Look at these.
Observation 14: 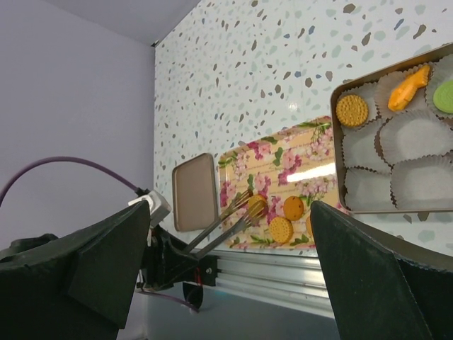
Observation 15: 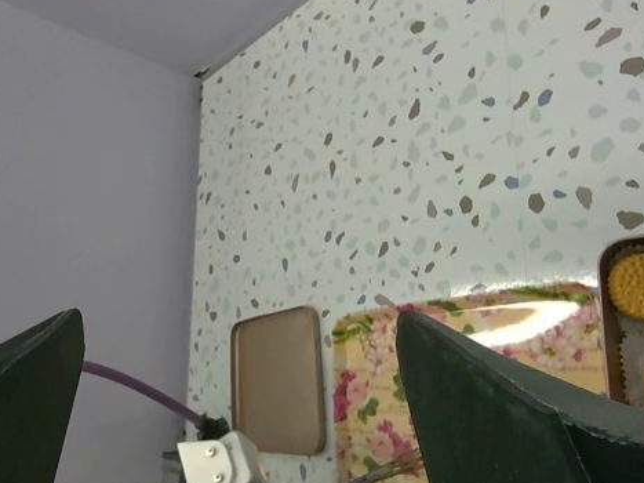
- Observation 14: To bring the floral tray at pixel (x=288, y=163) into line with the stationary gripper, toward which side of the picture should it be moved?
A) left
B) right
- A) left
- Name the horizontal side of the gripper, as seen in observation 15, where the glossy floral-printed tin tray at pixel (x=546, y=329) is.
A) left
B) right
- B) right
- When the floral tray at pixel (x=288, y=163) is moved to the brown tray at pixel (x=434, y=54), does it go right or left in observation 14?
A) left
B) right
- B) right
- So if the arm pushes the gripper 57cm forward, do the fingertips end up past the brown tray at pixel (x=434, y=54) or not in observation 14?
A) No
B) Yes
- B) Yes
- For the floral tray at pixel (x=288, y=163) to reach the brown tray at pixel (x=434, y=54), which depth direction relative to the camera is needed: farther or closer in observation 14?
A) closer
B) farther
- A) closer
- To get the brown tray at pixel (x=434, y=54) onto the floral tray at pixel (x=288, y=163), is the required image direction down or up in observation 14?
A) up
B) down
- B) down
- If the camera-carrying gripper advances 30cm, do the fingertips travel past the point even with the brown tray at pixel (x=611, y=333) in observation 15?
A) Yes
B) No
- A) Yes
